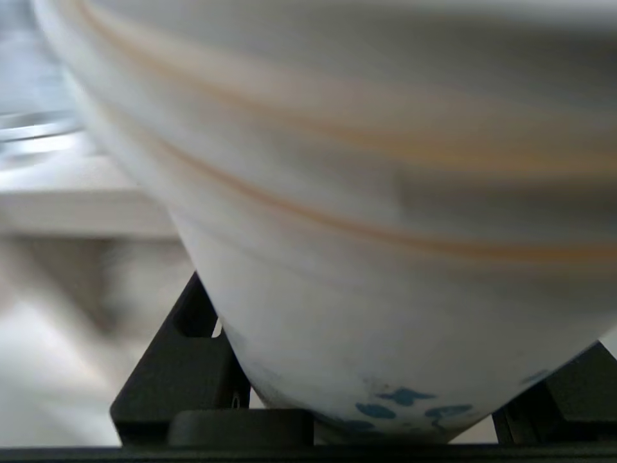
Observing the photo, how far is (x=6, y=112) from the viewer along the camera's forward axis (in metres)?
1.072

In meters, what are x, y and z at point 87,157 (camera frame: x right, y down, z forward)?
(-0.428, -0.144, 0.827)

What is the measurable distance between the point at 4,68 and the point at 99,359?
78.5cm

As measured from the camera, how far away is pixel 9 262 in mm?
983

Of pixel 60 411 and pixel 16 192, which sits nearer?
pixel 16 192

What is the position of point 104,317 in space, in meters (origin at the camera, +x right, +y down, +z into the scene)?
(-0.551, 0.234, 1.154)

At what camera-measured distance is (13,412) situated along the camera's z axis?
1.492 metres

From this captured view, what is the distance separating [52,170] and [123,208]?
0.249 metres

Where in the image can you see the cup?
(386, 257)

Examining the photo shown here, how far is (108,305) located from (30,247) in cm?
26.3

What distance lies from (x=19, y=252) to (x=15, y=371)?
940 mm

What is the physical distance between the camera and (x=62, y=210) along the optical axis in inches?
30.20

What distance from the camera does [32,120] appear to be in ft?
3.652

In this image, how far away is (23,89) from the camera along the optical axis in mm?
1052

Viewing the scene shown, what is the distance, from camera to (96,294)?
3.715 feet

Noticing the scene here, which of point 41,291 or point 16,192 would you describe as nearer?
point 16,192

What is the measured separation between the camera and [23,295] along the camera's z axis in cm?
109.5
